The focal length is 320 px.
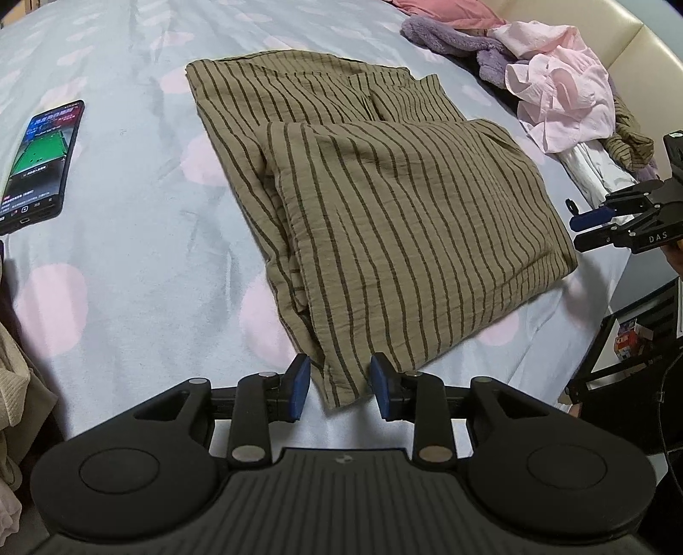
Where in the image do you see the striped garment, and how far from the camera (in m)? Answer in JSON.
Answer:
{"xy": [384, 205], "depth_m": 0.209}

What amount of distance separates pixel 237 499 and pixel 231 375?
5.55 inches

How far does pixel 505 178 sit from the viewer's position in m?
0.281

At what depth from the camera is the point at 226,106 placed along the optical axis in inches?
9.89

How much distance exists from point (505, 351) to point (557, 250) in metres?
0.138

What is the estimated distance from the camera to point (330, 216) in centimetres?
19.0

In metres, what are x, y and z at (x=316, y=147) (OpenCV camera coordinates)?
(-0.018, -0.095, 0.203)

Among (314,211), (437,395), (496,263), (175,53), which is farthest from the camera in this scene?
(175,53)

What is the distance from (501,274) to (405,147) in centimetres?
12.3

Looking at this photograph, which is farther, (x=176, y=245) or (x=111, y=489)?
(x=176, y=245)

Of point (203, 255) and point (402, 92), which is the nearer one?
point (203, 255)

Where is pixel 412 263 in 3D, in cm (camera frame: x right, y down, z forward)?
(4.5, -1.5, 20.1)

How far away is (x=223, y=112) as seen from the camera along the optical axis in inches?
9.71

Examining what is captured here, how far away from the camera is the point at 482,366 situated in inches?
8.76

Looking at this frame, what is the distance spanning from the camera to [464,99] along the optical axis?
1.465 ft

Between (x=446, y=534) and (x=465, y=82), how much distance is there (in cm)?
67.0

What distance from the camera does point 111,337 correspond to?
0.503 feet

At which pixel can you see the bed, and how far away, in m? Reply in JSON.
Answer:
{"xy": [127, 278], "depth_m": 0.173}

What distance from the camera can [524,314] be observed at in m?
0.263
